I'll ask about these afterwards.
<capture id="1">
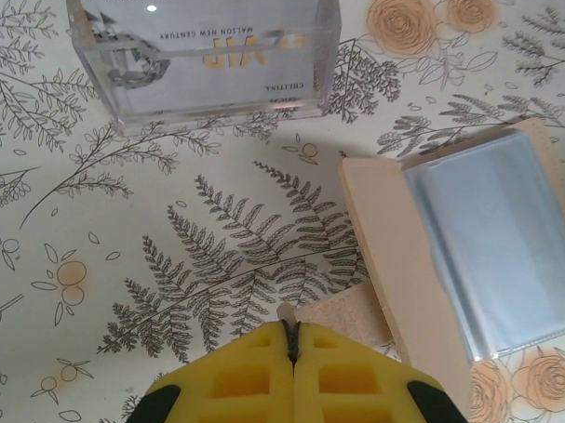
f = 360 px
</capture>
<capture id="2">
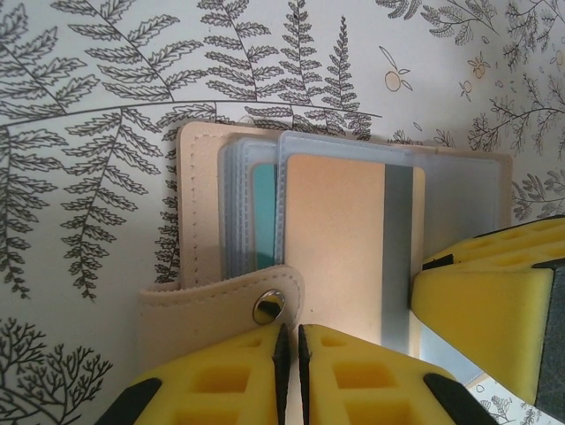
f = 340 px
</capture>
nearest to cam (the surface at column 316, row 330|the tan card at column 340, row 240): The surface at column 316, row 330
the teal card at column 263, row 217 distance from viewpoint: 0.09 m
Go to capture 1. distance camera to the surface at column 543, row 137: 0.19 m
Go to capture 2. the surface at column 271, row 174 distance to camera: 0.09 m
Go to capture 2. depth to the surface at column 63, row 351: 0.08 m
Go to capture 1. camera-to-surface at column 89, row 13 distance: 0.14 m
